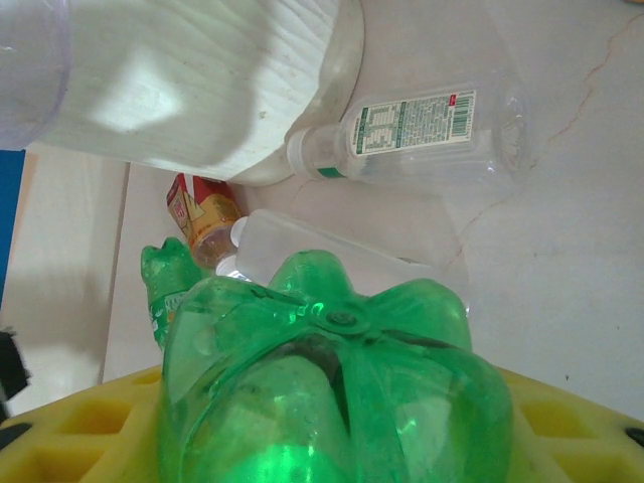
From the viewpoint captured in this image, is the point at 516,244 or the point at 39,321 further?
the point at 39,321

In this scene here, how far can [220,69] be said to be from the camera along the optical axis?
0.245m

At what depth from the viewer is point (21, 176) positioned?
58.2 centimetres

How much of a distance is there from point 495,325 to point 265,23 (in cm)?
23.2

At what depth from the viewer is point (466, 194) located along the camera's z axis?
25.2 cm

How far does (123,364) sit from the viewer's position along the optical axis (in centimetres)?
55.7

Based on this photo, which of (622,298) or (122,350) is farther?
(122,350)

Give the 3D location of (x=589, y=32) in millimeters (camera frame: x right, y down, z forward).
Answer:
(149, -116, 217)

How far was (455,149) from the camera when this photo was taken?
20.2 cm

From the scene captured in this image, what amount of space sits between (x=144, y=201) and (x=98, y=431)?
0.568 meters

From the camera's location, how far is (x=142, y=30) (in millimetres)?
204

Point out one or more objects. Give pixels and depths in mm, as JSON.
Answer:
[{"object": "green-white label", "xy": [423, 136], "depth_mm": 211}]

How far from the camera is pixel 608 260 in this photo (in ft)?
0.645

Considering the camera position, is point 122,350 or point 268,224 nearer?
point 268,224

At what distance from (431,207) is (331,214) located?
0.294ft

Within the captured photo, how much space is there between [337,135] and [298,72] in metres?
0.061

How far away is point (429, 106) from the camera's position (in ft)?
0.691

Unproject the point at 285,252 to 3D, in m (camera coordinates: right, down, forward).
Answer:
(-0.024, 0.007, 0.279)
